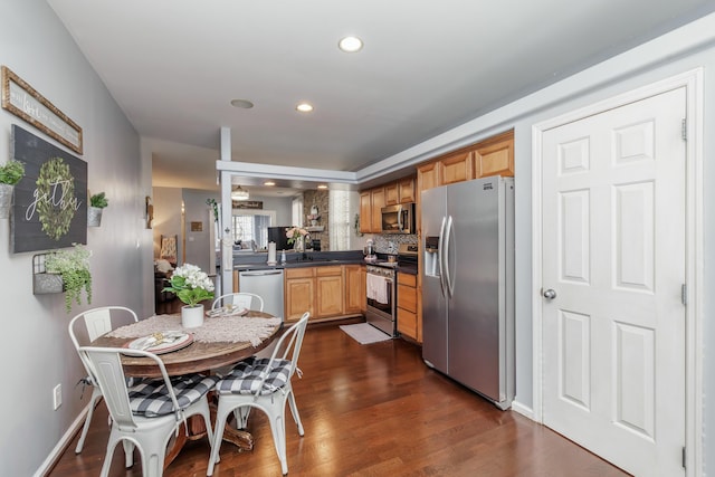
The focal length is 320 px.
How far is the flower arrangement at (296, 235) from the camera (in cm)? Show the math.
Opposite edges: (285, 234), (308, 234)
Real span ≈ 37.6 cm
Apparent span = 308 − 285 = 23 px
Distance from the camera = focal length × real span ÷ apparent span = 320 × 37.6 ÷ 23 = 523.1 cm
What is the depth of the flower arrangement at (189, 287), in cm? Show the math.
Opposite edges: (172, 271), (213, 298)
Real span ≈ 31.8 cm
Apparent span = √((213 − 172)² + (298 − 271)²) = 49 px
Distance from the camera = focal length × real span ÷ apparent span = 320 × 31.8 ÷ 49 = 207.7 cm
